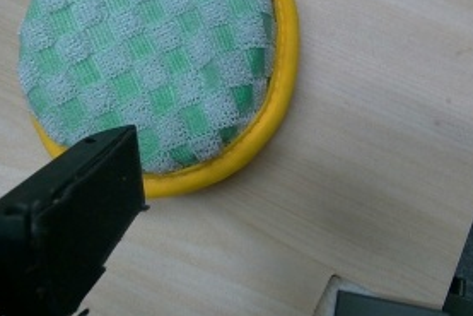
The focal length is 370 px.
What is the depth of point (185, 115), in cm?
13.6
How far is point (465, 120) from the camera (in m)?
0.16
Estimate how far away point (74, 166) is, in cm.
6.9
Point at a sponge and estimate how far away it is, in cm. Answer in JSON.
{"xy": [151, 46], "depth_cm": 13.9}
